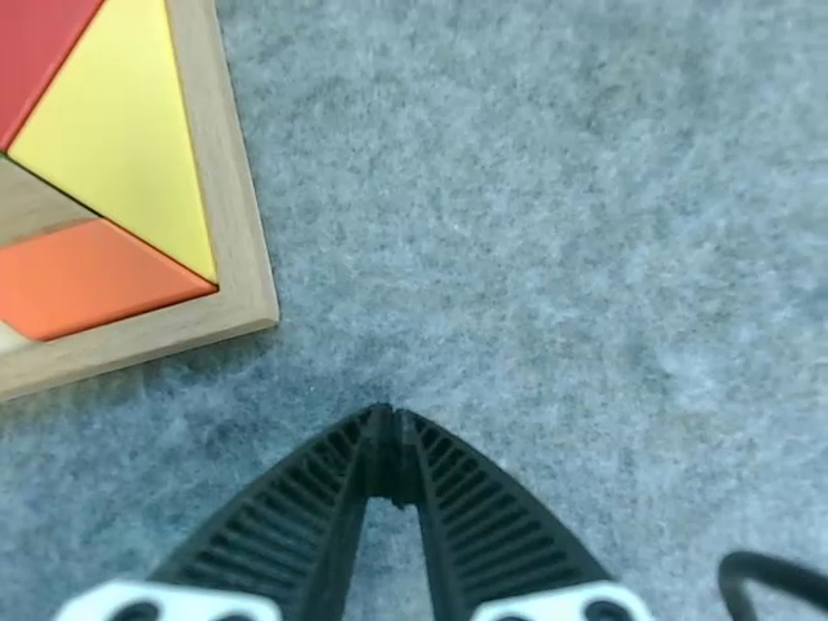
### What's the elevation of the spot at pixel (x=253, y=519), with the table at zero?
45 mm

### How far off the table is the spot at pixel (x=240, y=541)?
50 mm

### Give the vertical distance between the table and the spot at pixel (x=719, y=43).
0 mm

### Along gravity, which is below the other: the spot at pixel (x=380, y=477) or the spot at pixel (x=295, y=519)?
the spot at pixel (x=380, y=477)

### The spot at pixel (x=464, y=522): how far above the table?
42 mm

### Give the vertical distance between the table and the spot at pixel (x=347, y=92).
0 mm

